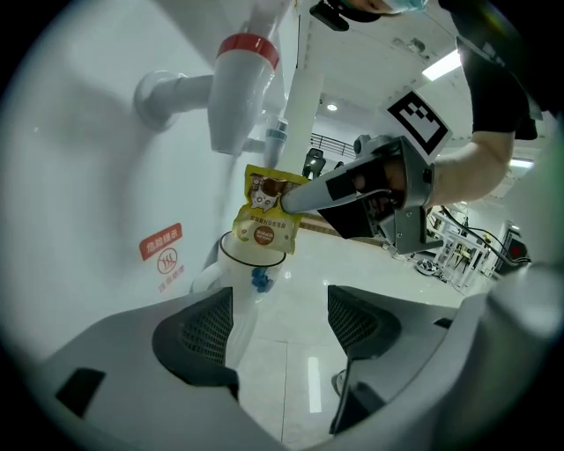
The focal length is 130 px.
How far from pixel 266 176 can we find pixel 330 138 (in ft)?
26.375

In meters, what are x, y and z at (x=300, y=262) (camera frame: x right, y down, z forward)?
(0.160, 0.347, 1.168)

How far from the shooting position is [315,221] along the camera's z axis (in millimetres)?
2287

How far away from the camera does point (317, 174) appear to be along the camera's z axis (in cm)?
291.5

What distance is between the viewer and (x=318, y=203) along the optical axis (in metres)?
0.127

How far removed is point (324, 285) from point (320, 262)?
1.110ft

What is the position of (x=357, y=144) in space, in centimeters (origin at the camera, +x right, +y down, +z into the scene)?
(9.6, -10.3, 14.3)

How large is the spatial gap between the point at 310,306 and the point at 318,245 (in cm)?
98.0

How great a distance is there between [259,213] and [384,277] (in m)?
1.691

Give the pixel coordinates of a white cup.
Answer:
(240, 286)

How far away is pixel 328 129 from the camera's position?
5.954m

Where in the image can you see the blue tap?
(275, 140)

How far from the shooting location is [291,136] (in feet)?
3.770

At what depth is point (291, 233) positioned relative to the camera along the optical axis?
15.6 centimetres

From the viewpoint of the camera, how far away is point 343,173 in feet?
0.364

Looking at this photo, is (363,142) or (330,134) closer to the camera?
(363,142)

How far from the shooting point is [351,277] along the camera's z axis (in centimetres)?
112.0

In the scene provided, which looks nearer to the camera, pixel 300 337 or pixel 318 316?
pixel 300 337

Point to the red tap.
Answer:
(239, 98)

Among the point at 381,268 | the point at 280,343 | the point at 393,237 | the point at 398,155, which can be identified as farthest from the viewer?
the point at 381,268
